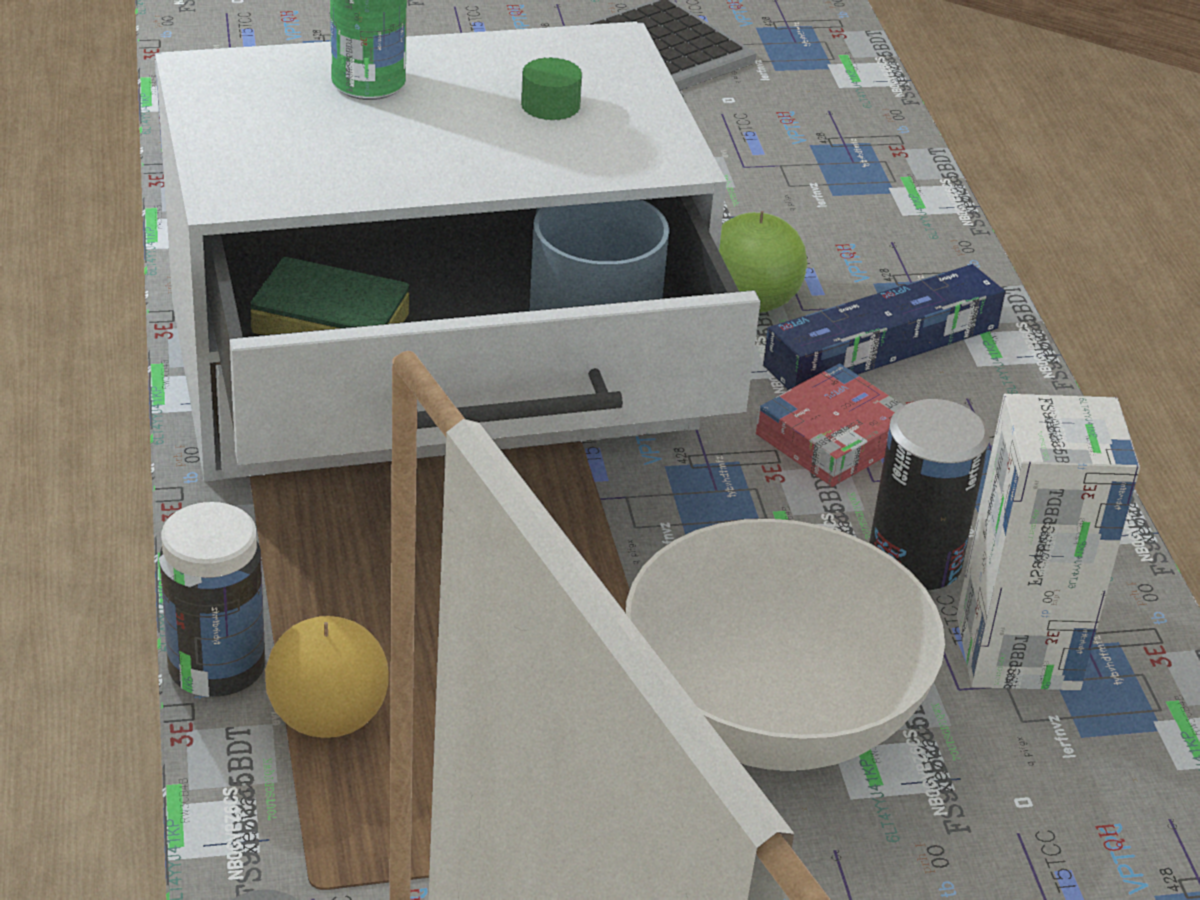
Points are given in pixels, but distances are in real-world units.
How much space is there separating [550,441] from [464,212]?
0.673ft

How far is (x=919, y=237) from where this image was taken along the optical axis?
192.2 cm

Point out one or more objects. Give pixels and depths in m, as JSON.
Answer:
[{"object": "jar", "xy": [212, 599], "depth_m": 1.396}, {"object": "can", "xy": [930, 489], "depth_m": 1.513}]

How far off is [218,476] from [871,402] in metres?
0.477

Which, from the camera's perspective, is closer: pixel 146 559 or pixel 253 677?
pixel 253 677

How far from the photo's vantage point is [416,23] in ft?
7.078

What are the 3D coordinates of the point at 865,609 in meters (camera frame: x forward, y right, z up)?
(1.497, 0.173, -0.104)

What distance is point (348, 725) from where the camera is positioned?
1.403 meters

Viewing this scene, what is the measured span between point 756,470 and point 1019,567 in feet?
0.915

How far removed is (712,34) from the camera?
2140 millimetres

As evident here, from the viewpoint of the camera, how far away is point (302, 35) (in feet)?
6.976

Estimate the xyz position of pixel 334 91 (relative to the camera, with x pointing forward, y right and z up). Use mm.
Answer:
(1629, -188, 254)

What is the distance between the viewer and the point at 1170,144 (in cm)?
378.1

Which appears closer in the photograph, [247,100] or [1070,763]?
[1070,763]

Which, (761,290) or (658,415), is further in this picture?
(761,290)

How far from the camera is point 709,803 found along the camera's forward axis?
0.809 metres

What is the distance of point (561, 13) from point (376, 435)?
83.3 cm

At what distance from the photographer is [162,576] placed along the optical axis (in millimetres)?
1407
